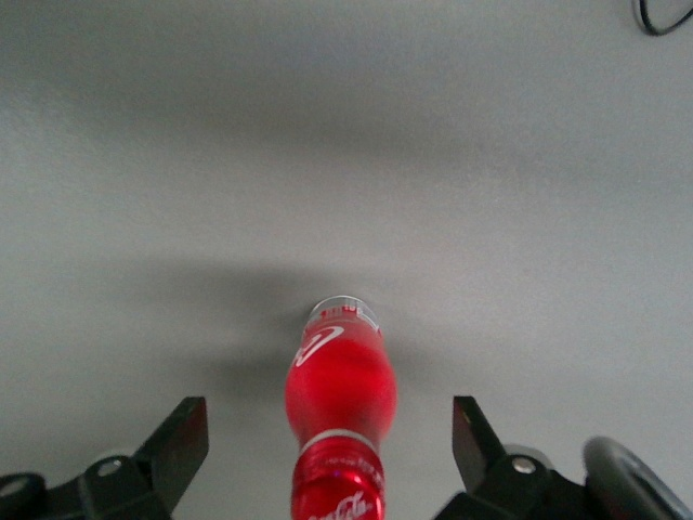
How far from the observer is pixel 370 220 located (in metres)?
0.278

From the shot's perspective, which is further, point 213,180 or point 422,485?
point 422,485

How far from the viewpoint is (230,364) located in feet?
0.932

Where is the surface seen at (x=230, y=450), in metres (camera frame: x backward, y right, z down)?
(-0.290, -0.085, 0.133)

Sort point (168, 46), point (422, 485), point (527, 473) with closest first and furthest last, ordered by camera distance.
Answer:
point (527, 473) < point (168, 46) < point (422, 485)

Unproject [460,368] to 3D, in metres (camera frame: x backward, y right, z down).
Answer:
(-0.291, 0.076, 0.076)

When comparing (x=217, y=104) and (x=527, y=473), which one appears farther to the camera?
(x=217, y=104)

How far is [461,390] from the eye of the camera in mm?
293

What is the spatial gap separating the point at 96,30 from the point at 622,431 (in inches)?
17.69

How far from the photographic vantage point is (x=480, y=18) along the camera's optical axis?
0.871ft

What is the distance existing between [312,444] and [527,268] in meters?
0.213

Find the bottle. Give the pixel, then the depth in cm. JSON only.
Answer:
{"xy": [338, 428], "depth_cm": 13.2}

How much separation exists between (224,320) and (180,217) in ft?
0.243

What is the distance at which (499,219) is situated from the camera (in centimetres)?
28.1

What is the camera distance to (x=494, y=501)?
0.083 metres

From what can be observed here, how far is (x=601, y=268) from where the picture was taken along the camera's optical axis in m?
0.287

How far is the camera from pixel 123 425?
0.938ft

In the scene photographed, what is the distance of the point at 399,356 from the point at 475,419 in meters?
0.172
